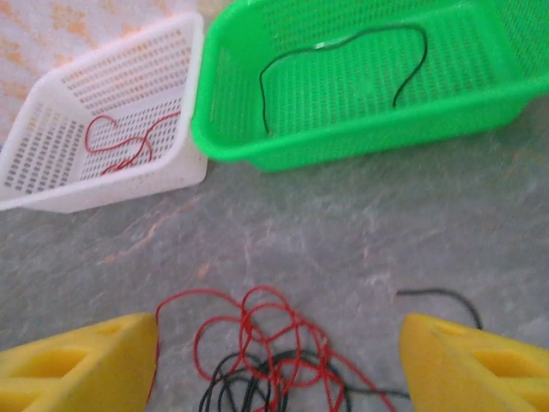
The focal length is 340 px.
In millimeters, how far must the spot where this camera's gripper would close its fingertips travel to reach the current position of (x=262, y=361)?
274

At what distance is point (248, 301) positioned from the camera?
0.37 metres

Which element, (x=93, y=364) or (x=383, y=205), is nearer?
(x=93, y=364)

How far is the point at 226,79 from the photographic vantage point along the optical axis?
0.44 meters

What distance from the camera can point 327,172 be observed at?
0.40 meters

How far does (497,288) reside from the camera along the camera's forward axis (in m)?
0.29

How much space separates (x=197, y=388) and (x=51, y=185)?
1.352 feet

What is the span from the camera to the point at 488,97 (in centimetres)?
25.9

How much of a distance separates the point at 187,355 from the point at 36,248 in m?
0.36

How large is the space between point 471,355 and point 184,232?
1.349ft

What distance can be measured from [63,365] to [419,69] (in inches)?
17.49

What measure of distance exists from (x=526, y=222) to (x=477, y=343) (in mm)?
290

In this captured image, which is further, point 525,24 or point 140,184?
point 140,184

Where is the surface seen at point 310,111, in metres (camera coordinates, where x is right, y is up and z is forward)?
(0.042, 0.121, 0.442)

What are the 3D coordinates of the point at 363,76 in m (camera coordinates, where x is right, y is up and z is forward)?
(0.111, 0.164, 0.433)

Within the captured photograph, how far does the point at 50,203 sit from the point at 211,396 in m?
0.34

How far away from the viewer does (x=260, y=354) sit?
0.34m

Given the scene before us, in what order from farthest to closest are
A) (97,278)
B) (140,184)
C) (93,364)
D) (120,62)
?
1. (120,62)
2. (97,278)
3. (140,184)
4. (93,364)

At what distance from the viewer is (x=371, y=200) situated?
1.193 ft

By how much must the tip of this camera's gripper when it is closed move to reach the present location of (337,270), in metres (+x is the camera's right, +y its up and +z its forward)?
(0.061, -0.035, 0.253)

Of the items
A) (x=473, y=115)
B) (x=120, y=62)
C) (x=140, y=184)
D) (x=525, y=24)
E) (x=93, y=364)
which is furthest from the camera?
(x=120, y=62)

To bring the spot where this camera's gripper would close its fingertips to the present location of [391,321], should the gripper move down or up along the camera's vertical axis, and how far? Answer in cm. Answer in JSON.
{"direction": "down", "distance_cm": 7.4}

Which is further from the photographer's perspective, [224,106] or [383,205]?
[224,106]

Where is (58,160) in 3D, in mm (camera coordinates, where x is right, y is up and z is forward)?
(-373, 72, 565)

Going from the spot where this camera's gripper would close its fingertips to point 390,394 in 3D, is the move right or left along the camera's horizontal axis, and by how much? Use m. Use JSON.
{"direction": "right", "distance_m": 0.096}

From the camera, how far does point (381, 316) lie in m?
0.31

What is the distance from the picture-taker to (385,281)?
32.4cm
